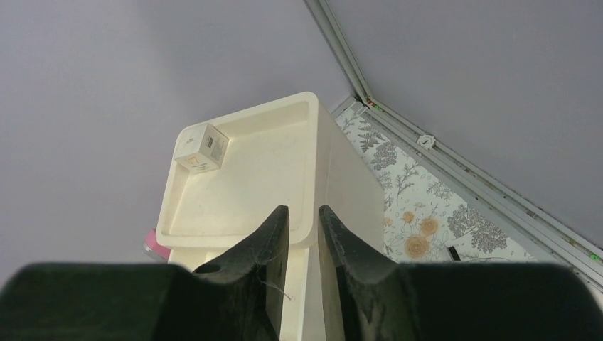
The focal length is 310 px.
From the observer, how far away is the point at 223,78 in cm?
59.8

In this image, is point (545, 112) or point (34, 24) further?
point (34, 24)

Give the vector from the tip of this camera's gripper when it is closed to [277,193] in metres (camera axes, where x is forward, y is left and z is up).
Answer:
(0.246, 0.034, -0.007)

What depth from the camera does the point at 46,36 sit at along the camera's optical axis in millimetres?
439

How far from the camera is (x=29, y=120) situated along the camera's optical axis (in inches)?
19.10

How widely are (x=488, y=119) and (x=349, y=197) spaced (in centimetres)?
22.5

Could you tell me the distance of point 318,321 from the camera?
0.337 meters

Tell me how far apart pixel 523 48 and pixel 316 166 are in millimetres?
237

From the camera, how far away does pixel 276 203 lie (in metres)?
0.388

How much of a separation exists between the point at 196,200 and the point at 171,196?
0.046 meters

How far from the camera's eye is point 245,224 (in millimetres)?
397

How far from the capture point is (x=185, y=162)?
475 mm

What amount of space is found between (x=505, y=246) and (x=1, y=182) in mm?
820

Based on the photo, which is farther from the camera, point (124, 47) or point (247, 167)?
point (124, 47)

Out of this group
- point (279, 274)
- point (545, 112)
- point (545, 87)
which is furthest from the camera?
point (545, 112)

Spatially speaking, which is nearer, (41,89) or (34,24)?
(34,24)

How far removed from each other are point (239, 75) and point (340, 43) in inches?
8.92

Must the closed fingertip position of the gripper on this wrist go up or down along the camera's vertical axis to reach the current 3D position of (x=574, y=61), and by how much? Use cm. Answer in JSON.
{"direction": "up", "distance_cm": 11.5}

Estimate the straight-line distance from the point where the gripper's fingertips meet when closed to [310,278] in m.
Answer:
0.215

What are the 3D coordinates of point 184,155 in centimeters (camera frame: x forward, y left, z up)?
(45.9, 18.0, 2.7)

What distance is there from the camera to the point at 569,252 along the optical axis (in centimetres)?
43.1

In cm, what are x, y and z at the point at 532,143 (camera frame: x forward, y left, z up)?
(38.9, -29.1, 4.0)

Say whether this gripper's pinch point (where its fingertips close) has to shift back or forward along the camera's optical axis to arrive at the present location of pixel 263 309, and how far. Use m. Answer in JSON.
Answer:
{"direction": "back", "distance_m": 0.078}

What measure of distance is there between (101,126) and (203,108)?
0.593 ft

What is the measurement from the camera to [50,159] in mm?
530

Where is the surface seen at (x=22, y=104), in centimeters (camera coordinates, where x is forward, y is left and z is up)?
(47.0, 43.6, 10.8)

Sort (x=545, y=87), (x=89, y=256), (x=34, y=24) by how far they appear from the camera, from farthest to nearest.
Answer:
(x=89, y=256)
(x=34, y=24)
(x=545, y=87)
